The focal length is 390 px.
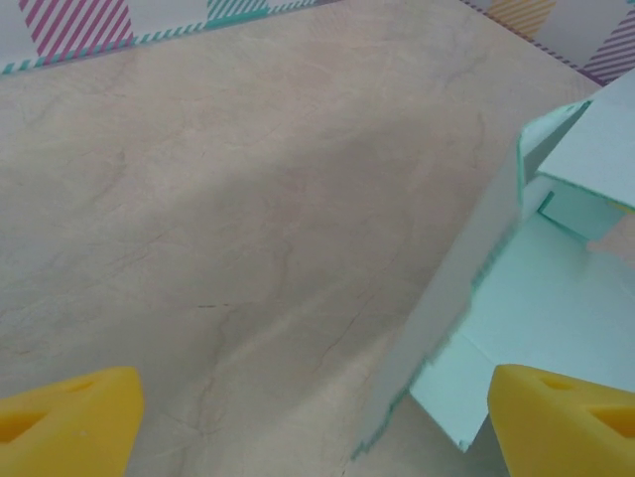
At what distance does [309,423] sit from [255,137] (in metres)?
0.22

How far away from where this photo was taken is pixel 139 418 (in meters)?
0.09

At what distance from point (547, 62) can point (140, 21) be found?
0.52 m

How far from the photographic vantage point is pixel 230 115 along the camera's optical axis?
1.089 feet

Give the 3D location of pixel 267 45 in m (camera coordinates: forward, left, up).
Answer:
(0.409, 0.047, 0.205)

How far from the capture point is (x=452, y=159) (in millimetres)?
358

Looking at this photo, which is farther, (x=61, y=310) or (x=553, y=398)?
(x=61, y=310)

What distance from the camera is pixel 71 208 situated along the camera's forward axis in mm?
249

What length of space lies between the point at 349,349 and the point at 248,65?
0.959ft

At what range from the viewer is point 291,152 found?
320mm

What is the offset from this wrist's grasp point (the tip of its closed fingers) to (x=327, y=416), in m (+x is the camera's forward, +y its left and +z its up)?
(0.114, -0.008, -0.059)

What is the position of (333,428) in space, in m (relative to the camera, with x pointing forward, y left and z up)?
(0.204, -0.012, -0.099)

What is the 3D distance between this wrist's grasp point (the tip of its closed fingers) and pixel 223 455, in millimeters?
124

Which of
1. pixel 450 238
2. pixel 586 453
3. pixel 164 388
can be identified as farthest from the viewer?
pixel 450 238

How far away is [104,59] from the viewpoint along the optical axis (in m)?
0.34

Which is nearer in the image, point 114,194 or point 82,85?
point 114,194

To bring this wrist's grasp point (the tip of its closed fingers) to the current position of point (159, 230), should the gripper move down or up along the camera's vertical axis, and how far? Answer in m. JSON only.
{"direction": "up", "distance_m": 0.041}

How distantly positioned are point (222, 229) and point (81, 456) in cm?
19.9

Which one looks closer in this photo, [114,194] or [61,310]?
[61,310]

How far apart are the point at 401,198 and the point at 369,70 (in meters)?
0.18

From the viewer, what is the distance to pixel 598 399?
0.235ft

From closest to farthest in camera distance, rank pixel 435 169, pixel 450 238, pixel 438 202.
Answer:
pixel 450 238 → pixel 438 202 → pixel 435 169

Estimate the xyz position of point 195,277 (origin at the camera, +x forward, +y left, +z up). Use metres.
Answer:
(0.238, 0.071, -0.023)

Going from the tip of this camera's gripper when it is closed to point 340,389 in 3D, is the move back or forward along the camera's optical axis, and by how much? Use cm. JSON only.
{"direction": "forward", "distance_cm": 12.4}

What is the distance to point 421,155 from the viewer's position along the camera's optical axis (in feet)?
1.16

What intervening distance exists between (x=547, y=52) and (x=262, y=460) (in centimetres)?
69.1

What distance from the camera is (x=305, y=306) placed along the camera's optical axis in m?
0.24
